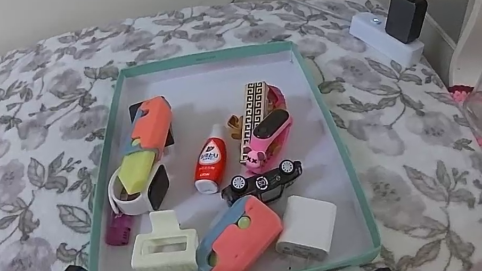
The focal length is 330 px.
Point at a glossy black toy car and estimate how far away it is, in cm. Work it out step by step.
Position in the image: (263, 183)
Opposite edges: (223, 198), (301, 173)
Size in pixels = √((301 − 223)² + (198 − 173)²) = 82 px
Real size ≈ 6.9 cm
Depth = focal length × real size ÷ size in pixels = 330 × 6.9 ÷ 82 = 27.8 cm
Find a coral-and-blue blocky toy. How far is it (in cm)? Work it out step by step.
Position in the image: (239, 247)
Opposite edges: (216, 222), (257, 260)
Size in pixels = √((257 − 216)² + (260 − 222)²) = 56 px
Real size ≈ 4.3 cm
Depth = focal length × real size ÷ size in pixels = 330 × 4.3 ÷ 56 = 25.3 cm
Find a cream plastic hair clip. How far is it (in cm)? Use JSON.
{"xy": [164, 250], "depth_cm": 24.8}
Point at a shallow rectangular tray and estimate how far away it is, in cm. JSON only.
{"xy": [348, 170], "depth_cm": 27.6}
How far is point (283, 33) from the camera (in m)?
0.462
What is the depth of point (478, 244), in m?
0.234
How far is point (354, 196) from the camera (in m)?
0.281
